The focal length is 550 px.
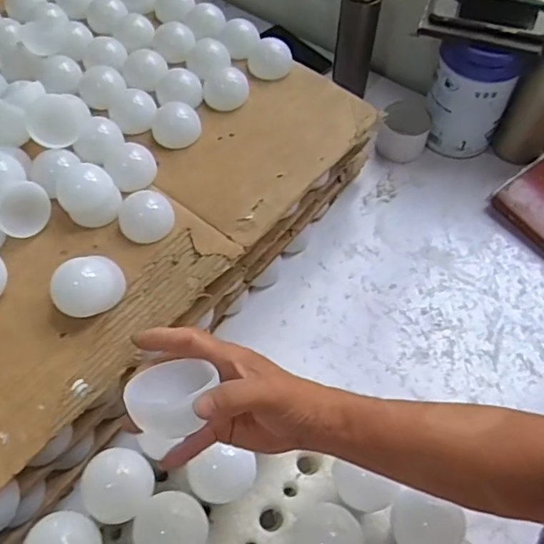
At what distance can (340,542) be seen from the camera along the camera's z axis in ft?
1.62

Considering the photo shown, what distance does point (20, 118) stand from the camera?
67.8 centimetres

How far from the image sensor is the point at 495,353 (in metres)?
0.75

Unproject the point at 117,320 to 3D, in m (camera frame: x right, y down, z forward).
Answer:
(-0.171, 0.054, 0.615)

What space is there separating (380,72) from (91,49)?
21.13 inches

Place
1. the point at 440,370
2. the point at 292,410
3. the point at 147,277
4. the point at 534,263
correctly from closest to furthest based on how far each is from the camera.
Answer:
the point at 292,410 < the point at 147,277 < the point at 440,370 < the point at 534,263

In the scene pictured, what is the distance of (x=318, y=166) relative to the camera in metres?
0.75

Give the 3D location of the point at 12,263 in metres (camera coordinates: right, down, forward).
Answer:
(-0.304, -0.010, 0.650)

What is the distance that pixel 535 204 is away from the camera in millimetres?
843

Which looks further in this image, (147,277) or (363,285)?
(363,285)

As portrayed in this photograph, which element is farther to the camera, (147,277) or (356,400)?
(147,277)

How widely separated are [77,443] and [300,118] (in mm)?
514

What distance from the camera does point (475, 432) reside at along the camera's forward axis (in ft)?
1.33

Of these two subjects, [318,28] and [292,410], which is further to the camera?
[318,28]

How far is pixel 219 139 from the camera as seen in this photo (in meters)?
0.76

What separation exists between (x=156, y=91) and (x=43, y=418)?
1.536 ft

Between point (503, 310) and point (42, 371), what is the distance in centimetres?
60.8

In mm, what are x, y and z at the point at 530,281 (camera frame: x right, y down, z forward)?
(377, 14, 811)

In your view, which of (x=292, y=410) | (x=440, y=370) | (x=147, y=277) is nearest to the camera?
(x=292, y=410)

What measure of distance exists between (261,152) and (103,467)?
44.2 cm

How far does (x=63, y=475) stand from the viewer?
61.6 centimetres

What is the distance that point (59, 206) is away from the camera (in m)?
0.67

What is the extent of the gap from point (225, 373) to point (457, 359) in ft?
1.47
